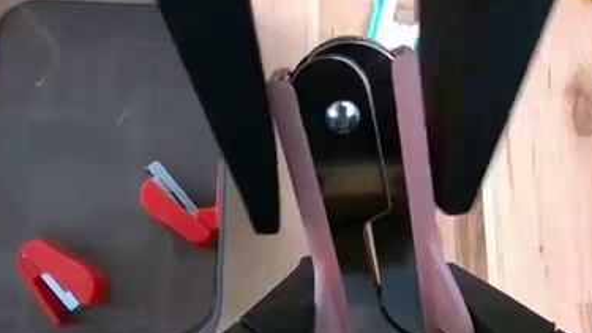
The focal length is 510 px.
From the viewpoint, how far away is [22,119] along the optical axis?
0.27 metres

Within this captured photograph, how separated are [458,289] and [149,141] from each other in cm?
21.5

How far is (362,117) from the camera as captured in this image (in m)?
0.08

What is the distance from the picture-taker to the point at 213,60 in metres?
0.07

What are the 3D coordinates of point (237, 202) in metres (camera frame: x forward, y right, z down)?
(0.265, -0.029, 0.019)

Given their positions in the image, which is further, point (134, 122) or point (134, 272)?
point (134, 122)

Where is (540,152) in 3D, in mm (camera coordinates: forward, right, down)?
(275, 136, -8)

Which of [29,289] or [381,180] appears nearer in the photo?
[381,180]

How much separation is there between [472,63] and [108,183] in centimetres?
22.8

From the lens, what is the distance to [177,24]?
6.4cm

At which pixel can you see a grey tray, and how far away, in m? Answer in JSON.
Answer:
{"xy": [84, 100], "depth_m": 0.276}

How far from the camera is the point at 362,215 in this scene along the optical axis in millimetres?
83

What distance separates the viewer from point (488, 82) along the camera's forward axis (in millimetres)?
70

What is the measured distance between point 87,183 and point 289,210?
101 mm

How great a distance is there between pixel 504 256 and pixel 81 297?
0.20 metres

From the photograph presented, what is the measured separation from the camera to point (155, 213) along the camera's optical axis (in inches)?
9.46

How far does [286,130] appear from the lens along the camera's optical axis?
0.08m

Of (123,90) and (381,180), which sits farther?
(123,90)
